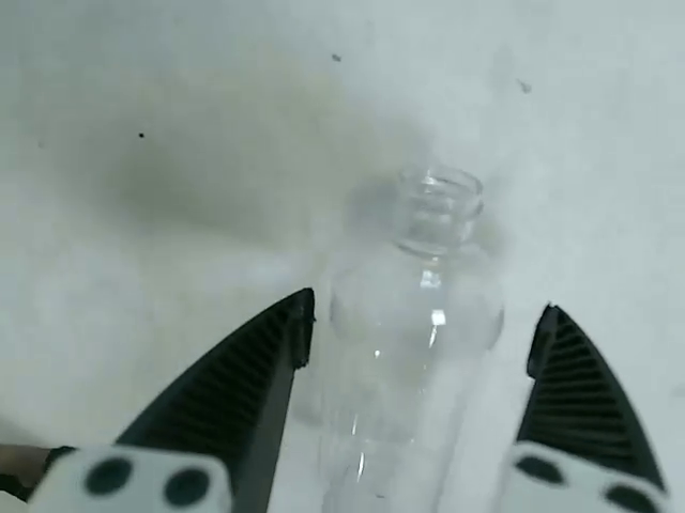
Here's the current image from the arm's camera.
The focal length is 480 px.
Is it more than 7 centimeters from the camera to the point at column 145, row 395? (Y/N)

Y.

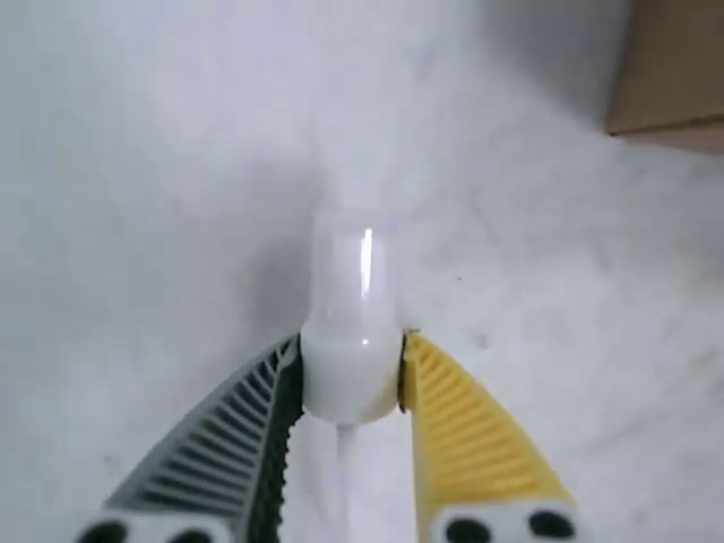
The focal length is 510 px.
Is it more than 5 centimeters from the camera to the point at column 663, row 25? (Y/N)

Y.

